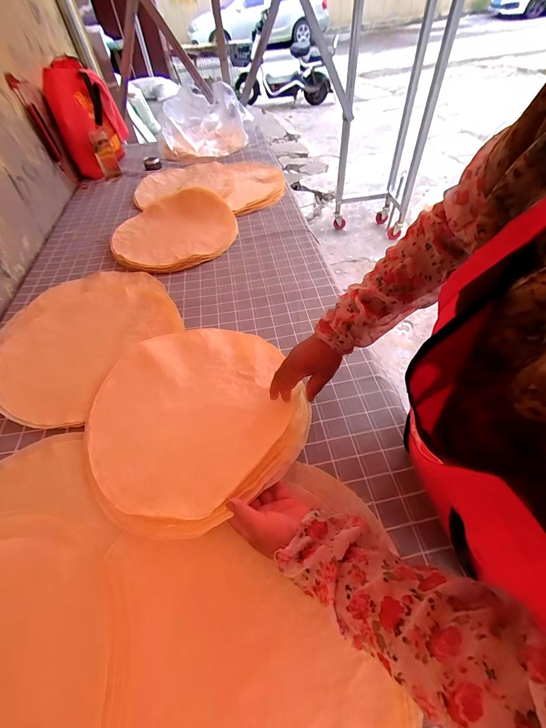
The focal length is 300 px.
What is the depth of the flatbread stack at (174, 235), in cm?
88.2
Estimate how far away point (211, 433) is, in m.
0.487
